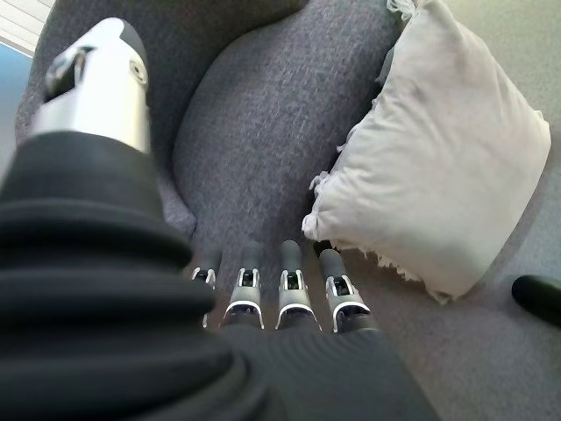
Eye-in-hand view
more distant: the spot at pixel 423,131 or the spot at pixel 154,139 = the spot at pixel 154,139
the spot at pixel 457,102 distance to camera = 0.390m
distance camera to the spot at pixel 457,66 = 0.389m
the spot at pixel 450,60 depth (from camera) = 0.390m
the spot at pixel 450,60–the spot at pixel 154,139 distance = 0.684m
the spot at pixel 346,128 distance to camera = 0.456m
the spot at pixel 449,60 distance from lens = 0.390m
